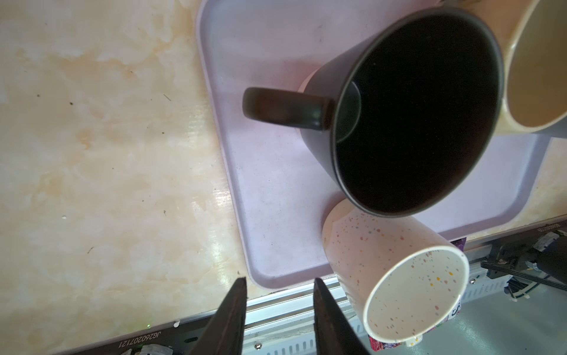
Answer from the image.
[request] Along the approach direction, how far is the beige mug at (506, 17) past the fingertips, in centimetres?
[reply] 6.3 centimetres or so.
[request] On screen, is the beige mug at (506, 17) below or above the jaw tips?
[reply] In the image, the beige mug at (506, 17) is above the jaw tips.
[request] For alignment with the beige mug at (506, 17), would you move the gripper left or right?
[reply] My answer: right.
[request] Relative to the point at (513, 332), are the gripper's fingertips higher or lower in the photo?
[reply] The gripper's fingertips are higher in the photo.
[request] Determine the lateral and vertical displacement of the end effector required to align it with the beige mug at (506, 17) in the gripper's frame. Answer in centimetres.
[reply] You'd move 12.0 centimetres right and 10.9 centimetres up.
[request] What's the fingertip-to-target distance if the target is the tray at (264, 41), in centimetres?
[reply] Something like 16.1 centimetres.
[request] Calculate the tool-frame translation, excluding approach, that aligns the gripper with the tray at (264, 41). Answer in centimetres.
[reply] The gripper should go 0.9 centimetres left and 10.5 centimetres up.
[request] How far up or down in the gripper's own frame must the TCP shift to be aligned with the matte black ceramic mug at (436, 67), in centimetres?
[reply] Go 8.8 centimetres up.
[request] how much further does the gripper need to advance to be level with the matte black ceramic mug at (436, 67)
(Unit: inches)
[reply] Looks like 2.4 inches.
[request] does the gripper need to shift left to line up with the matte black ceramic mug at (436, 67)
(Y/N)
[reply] N
